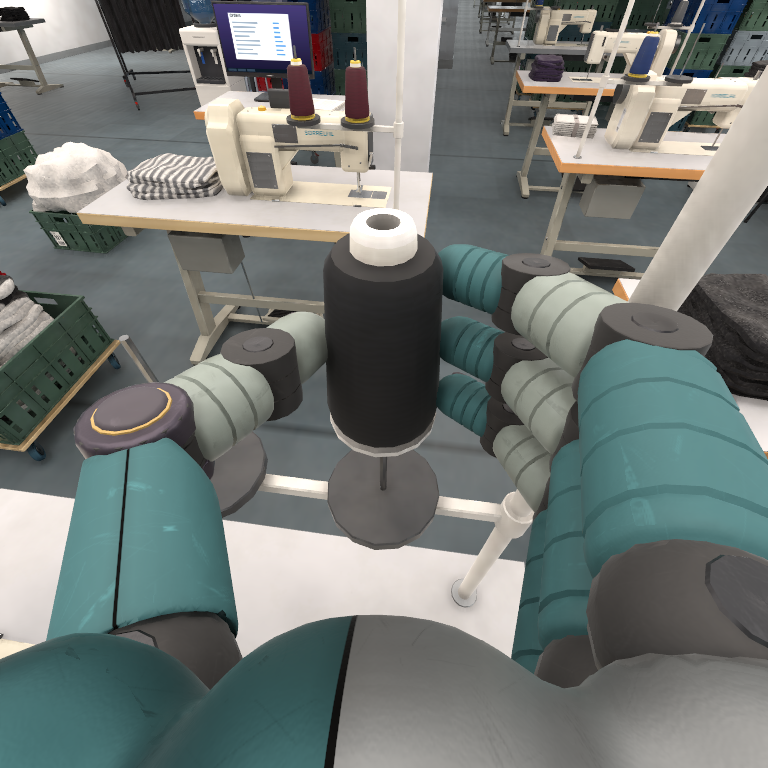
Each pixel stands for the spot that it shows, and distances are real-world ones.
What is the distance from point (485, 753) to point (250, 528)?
62.9 cm

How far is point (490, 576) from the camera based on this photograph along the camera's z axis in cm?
54.4

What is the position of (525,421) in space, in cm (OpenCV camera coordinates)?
(5.8, 1.5, 15.5)

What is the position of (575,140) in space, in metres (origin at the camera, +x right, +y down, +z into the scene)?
(0.935, -1.189, 1.848)

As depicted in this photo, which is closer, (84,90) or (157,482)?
(157,482)

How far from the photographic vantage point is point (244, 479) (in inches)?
12.87

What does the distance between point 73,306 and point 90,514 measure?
196.3 cm

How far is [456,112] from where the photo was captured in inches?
195.54

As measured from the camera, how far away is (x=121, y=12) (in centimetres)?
441.3

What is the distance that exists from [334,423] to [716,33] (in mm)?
5570

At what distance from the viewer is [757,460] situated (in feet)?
0.222

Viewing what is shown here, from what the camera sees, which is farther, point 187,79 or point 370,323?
point 187,79

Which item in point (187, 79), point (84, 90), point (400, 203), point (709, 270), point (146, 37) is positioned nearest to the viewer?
point (400, 203)

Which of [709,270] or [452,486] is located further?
[709,270]

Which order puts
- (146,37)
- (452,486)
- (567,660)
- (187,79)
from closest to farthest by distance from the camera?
(567,660) → (452,486) → (146,37) → (187,79)

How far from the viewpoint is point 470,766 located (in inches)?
1.14

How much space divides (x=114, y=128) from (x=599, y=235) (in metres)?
5.365

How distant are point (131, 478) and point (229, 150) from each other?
1.467 meters

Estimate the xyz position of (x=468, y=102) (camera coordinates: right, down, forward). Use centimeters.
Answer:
(118.6, -395.1, 531.2)

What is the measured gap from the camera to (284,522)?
1.360 meters

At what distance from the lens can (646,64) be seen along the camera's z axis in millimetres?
1413

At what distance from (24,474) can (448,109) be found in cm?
584.6

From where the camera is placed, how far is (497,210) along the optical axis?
10.000ft
